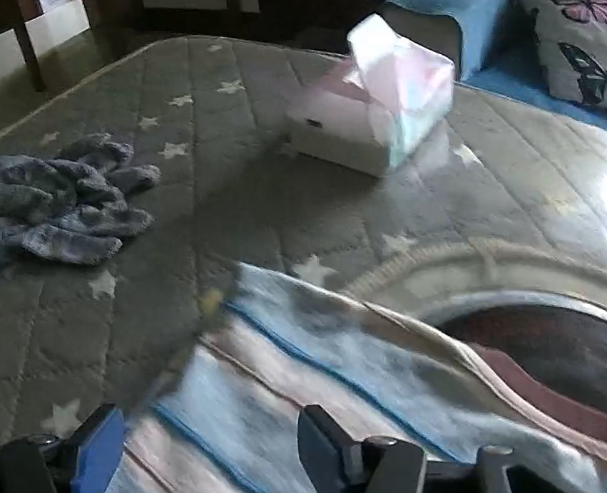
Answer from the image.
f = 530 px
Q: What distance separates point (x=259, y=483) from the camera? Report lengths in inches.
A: Roughly 7.9 inches from the viewpoint.
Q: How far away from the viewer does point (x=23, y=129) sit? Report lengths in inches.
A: Approximately 20.1 inches.
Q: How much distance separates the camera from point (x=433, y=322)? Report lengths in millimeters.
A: Estimated at 288 millimeters.
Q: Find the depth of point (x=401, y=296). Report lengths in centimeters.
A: It's roughly 30.1 centimeters from the lens.
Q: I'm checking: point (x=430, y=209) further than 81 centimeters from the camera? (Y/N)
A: N
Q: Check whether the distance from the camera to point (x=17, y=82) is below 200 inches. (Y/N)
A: Y
